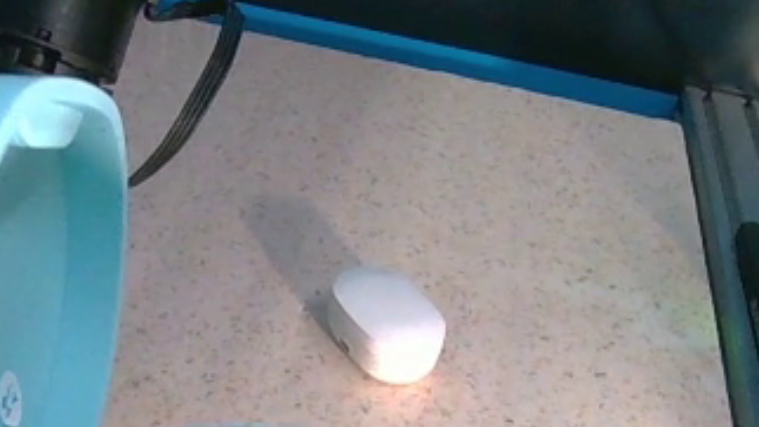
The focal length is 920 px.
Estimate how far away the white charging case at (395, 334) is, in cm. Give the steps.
True span ≈ 5.9 cm
Edge pixels: (341, 274), (427, 371)
Span in the image = √((427 − 341)² + (371 − 274)²) = 130 px
Distance = focal length × true span / span in the image = 920 × 5.9 / 130 = 41.8 cm
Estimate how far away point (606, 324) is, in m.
0.448
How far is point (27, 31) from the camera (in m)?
0.281
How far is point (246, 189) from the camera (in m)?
0.512
